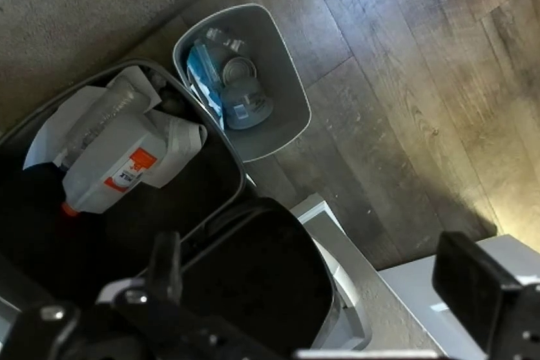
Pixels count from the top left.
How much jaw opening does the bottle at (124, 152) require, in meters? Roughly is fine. 0.12 m
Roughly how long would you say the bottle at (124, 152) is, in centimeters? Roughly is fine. 26 cm
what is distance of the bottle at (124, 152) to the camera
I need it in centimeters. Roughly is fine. 93 cm
